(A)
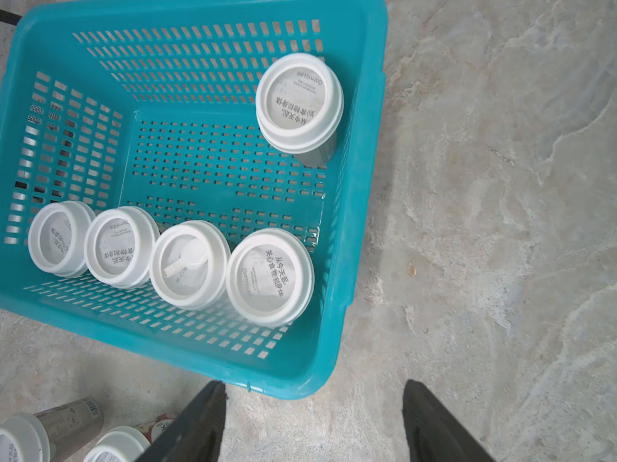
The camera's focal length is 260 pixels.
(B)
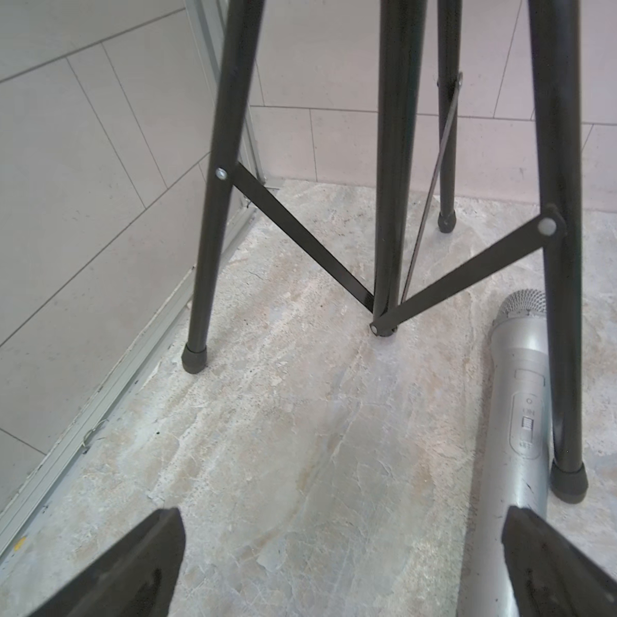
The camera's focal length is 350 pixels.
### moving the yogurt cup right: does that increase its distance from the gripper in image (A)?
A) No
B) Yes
A

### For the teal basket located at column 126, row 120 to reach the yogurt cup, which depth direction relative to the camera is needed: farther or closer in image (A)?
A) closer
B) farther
A

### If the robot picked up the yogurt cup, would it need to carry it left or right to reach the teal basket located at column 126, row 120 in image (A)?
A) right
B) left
B

